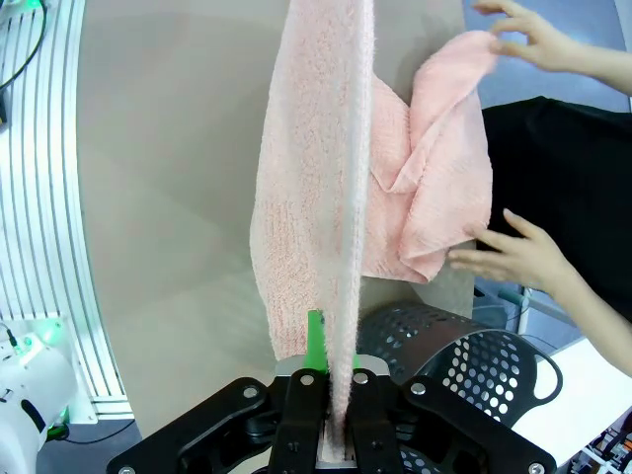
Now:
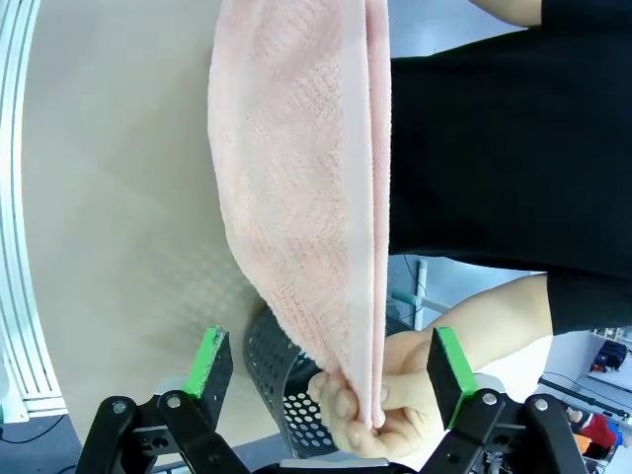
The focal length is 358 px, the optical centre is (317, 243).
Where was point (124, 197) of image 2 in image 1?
[200, 192]
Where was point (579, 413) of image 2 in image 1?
out of view
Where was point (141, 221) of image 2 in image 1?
[221, 220]
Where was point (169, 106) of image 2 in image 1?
[249, 86]
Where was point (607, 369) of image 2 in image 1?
out of view
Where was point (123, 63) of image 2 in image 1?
[191, 42]
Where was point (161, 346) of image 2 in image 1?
[243, 359]
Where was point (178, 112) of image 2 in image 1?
[260, 93]
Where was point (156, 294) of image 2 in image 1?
[239, 303]
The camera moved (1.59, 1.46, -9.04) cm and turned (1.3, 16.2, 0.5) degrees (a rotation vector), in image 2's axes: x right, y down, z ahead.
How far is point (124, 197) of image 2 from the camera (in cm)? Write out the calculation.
Same point in image 1: (200, 192)
Lens distortion: too large to triangulate
Depth by eye ~ 47.8 cm
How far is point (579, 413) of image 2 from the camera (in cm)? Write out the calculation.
Same point in image 1: out of view, so can't triangulate
Depth by eye ~ 350.7 cm
